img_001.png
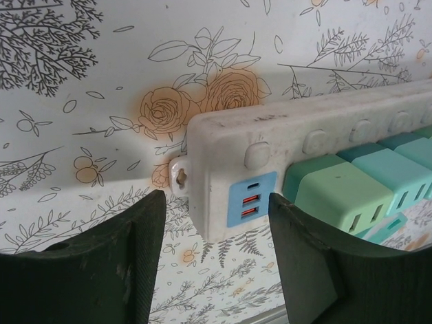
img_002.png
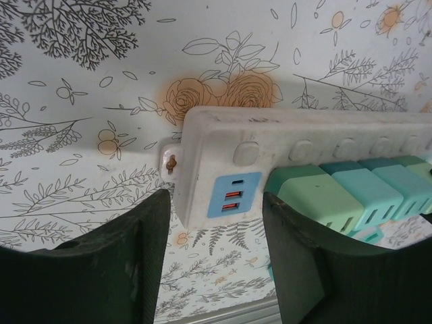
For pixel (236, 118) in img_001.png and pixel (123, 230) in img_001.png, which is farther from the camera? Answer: pixel (236, 118) in img_001.png
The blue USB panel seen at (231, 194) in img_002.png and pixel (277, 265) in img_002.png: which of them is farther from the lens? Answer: the blue USB panel seen at (231, 194) in img_002.png
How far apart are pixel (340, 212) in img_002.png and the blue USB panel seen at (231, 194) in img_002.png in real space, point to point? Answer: 0.065 m
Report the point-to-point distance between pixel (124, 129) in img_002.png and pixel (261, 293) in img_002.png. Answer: 0.299 m
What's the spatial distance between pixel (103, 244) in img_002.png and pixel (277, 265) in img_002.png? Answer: 0.071 m
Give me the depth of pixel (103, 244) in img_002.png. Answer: 0.073 m
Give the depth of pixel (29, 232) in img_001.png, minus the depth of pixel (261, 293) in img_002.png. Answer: -0.207 m
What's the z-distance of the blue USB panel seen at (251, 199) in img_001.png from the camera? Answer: 0.166 m
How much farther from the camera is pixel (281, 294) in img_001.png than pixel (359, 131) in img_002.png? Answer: 0.142 m
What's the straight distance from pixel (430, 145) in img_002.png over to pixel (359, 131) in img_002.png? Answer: 0.121 m
